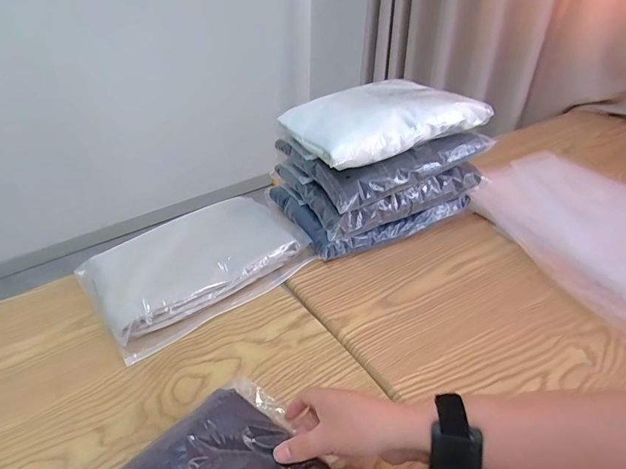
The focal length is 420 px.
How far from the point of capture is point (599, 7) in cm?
115.5

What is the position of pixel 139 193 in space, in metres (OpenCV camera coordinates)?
(-0.938, -0.222, 2.168)

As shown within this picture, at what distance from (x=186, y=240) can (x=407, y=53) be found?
1276 millimetres

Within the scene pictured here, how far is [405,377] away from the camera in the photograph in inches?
19.84

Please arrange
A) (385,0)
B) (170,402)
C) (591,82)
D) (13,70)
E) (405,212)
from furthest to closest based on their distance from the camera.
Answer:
1. (13,70)
2. (385,0)
3. (591,82)
4. (405,212)
5. (170,402)

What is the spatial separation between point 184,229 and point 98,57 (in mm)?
1664

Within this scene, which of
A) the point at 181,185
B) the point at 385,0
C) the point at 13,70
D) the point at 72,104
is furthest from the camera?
the point at 181,185

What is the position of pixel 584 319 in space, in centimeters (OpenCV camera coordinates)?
(35.4, 11.2, 57.7)

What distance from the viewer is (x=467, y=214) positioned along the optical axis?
796mm

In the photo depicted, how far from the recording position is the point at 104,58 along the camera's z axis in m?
1.880

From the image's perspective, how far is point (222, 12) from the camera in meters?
1.953

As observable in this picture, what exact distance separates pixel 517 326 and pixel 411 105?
34.5 centimetres

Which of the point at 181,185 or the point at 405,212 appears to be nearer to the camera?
the point at 405,212

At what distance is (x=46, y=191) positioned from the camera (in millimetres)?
1954

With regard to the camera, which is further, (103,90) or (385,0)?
(103,90)

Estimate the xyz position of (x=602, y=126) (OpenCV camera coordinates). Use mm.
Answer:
(786, -295, 1203)

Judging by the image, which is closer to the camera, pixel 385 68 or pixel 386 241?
pixel 386 241

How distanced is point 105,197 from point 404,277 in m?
1.886

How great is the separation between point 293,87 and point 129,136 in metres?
0.901

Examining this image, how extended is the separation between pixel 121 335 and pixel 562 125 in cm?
124.8

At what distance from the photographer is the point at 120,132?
6.713ft

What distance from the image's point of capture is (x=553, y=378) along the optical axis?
0.510m

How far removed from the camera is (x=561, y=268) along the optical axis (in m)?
0.647
